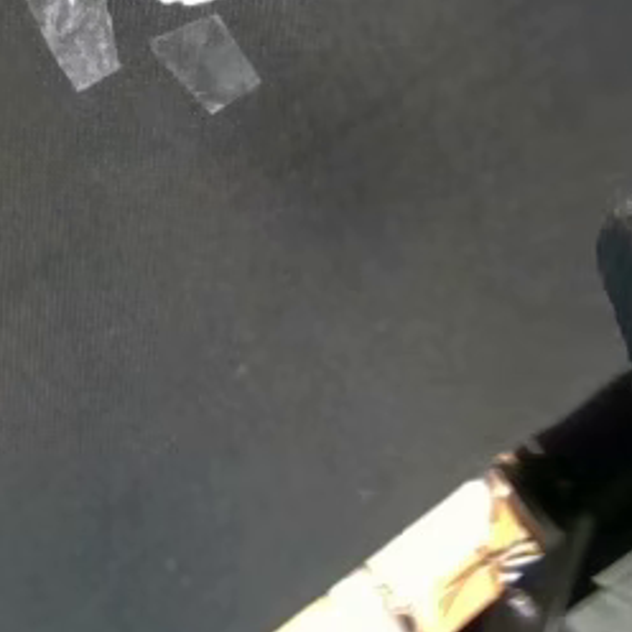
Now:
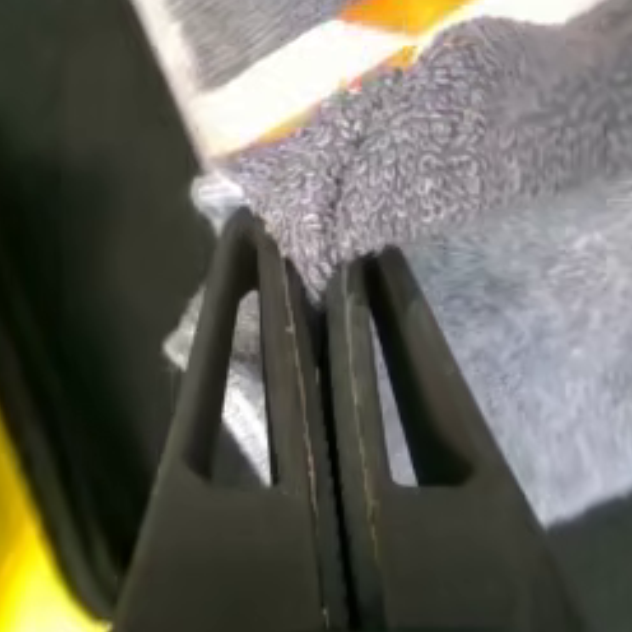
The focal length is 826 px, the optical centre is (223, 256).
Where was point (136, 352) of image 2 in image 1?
out of view
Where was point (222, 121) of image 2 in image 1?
out of view
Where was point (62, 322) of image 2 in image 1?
out of view
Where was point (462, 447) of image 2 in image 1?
on the gripper
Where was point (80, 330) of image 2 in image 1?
out of view
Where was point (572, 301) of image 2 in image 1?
out of view
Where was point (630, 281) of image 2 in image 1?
out of view
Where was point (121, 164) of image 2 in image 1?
out of view
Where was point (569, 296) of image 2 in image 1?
out of view
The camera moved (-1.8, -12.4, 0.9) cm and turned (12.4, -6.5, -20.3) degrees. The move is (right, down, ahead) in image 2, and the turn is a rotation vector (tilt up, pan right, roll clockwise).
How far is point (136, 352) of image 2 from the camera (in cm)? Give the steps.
Match in image 1: out of view, so can't triangulate
Estimated depth ≈ 21.4 cm
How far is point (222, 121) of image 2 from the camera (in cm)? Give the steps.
Match in image 1: out of view, so can't triangulate
Estimated depth ≈ 18.4 cm
